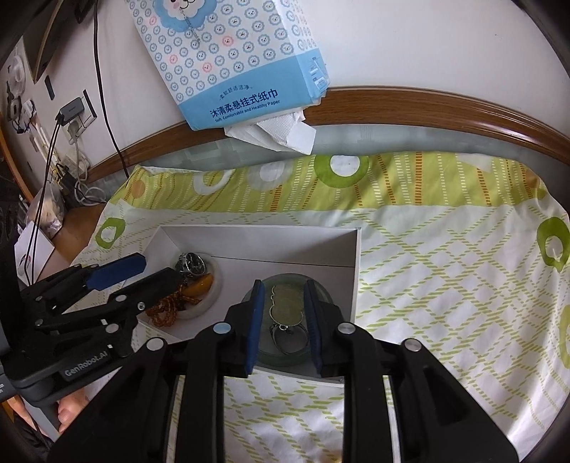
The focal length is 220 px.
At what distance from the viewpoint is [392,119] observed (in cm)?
18.4

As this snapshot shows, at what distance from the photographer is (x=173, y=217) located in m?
0.276

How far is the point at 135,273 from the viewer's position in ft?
0.519

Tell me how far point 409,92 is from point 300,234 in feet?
0.607

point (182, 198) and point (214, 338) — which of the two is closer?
point (214, 338)

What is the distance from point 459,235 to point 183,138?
1.185 ft

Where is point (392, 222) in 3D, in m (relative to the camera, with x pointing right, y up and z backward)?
(0.100, 0.010, -0.185)

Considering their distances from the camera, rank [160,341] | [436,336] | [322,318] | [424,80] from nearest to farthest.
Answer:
1. [160,341]
2. [322,318]
3. [436,336]
4. [424,80]

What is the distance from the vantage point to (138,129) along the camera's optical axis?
1.059ft

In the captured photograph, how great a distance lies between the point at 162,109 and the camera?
0.286m

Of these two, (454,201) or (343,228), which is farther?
(454,201)

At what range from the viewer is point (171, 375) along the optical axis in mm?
57

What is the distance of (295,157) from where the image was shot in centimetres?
26.9

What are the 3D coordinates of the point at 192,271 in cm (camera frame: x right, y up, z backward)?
(-8.1, -3.4, -18.1)

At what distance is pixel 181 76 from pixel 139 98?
0.680ft

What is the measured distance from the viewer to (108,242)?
0.273m

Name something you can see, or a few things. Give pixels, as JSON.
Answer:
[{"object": "green dish", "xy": [321, 289]}, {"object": "green pendant", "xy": [287, 303]}]

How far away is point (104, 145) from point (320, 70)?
52.7cm
